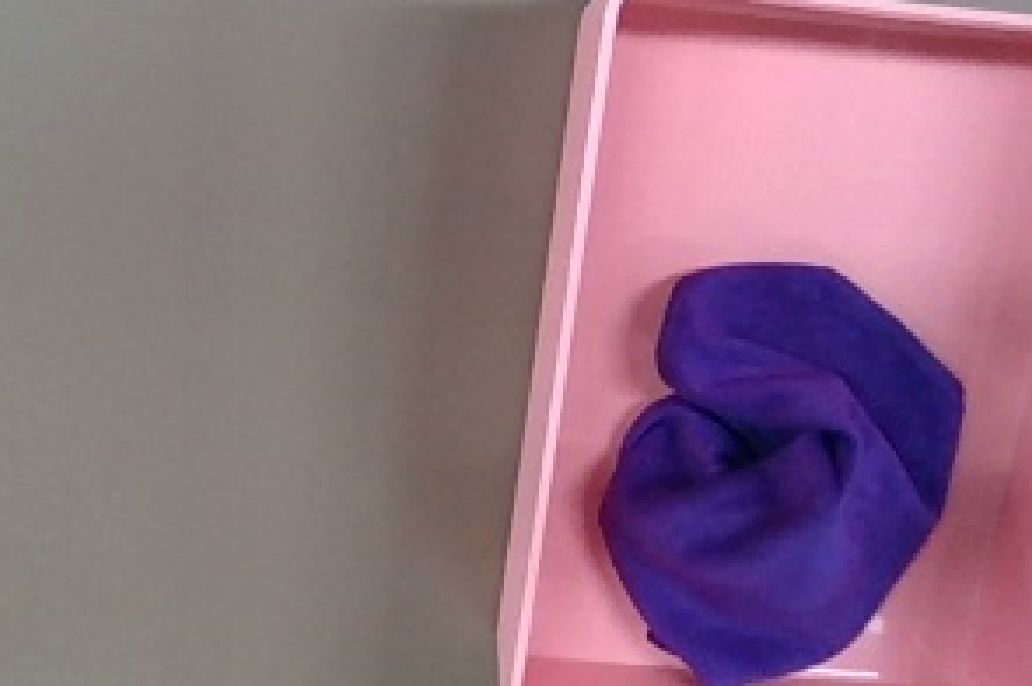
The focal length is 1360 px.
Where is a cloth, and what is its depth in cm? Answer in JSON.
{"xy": [785, 474], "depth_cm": 55.7}
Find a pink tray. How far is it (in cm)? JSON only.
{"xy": [550, 411], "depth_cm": 49.7}
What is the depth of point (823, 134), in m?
0.57
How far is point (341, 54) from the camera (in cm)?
56.1
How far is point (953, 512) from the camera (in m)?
0.61
